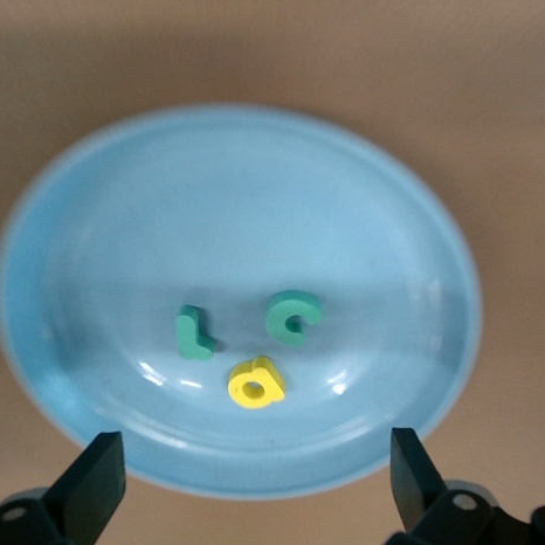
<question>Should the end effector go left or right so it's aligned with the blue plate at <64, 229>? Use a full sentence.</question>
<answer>Relative to the end effector, the blue plate at <64, 229> falls on the left.</answer>
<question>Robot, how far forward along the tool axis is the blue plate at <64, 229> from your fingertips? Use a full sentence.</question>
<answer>The along-axis distance from the fingertips to the blue plate at <64, 229> works out to 2.5 cm.</answer>
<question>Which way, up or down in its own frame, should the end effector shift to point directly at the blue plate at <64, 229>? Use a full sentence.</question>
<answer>For pointing at the blue plate at <64, 229>, the required vertical shift in gripper coordinates is up.</answer>
